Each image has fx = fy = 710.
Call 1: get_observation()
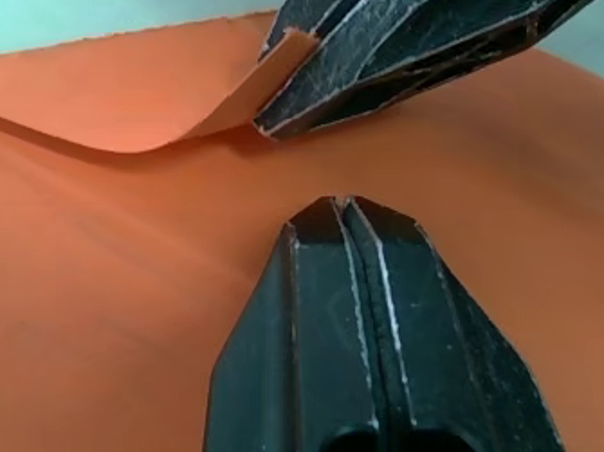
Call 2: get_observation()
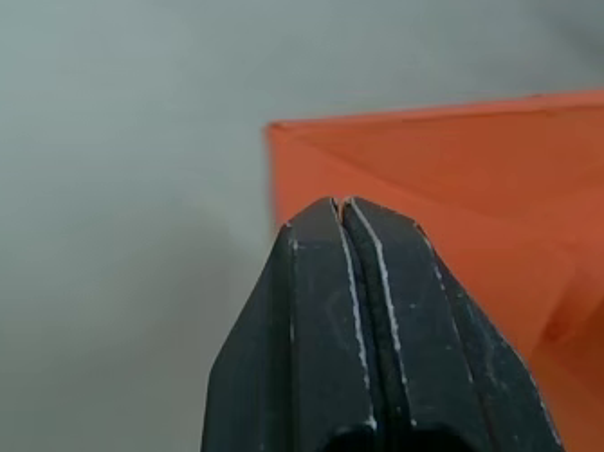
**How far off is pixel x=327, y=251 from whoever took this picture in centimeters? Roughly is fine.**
approximately 7 centimeters

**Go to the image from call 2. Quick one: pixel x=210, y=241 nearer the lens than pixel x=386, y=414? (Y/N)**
N

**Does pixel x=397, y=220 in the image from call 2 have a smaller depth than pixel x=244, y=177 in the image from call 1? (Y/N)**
Y

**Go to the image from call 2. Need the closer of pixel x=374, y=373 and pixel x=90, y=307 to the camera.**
pixel x=374, y=373

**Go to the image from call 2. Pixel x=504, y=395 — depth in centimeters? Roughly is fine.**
approximately 6 centimeters

